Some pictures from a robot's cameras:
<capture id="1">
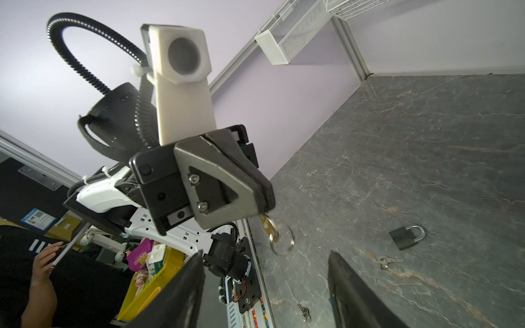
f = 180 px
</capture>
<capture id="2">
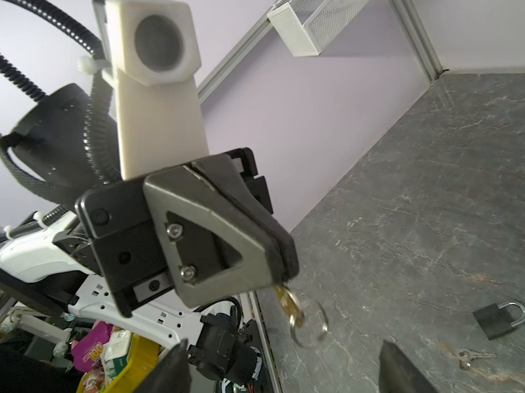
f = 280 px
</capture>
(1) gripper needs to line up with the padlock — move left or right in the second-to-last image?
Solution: Right
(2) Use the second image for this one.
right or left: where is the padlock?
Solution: Right
